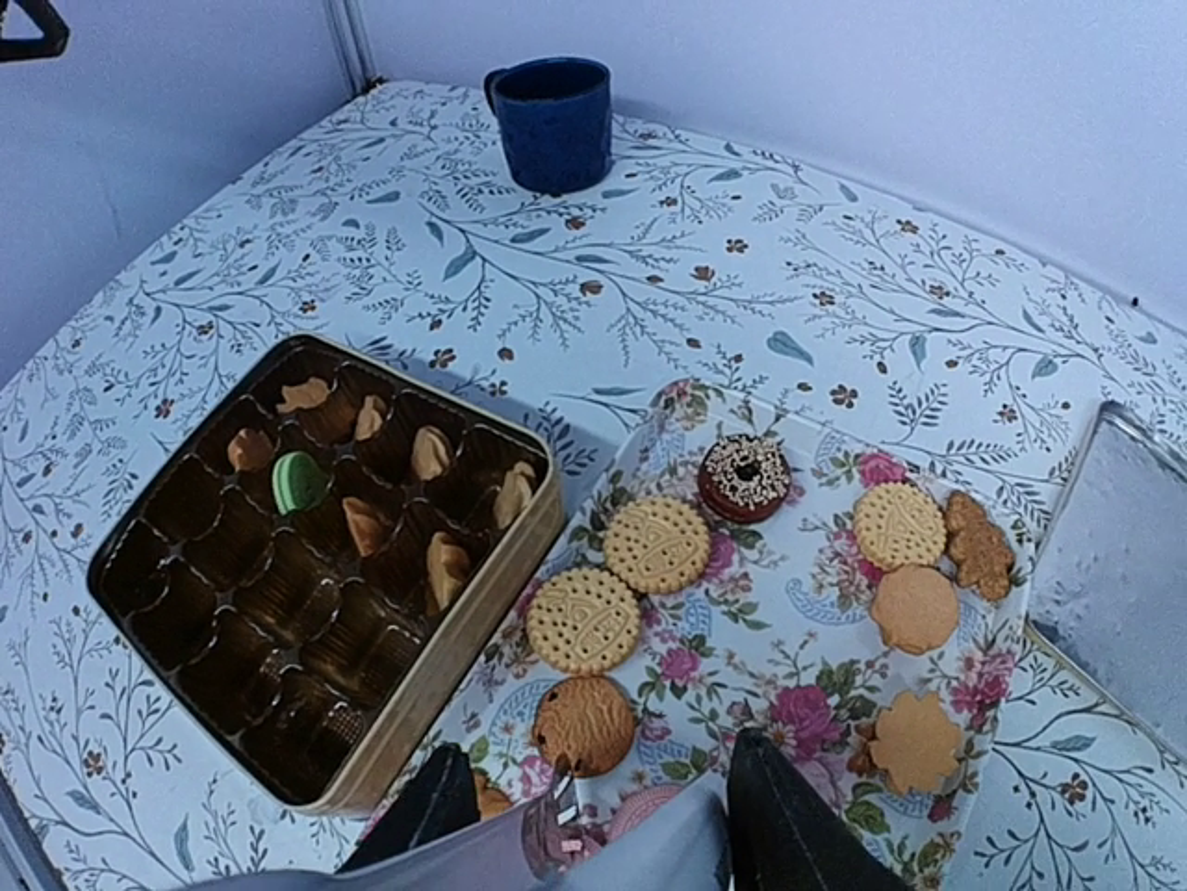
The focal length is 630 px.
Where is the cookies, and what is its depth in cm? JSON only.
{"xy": [650, 542], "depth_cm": 27.8}
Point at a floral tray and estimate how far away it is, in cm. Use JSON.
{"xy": [798, 650], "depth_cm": 25.4}
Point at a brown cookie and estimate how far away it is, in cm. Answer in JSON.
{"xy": [585, 726], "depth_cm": 23.6}
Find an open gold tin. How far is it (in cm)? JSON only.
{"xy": [429, 713], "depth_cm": 22.8}
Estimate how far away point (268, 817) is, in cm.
22.2
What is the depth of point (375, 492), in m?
0.26
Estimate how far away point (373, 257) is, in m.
0.44
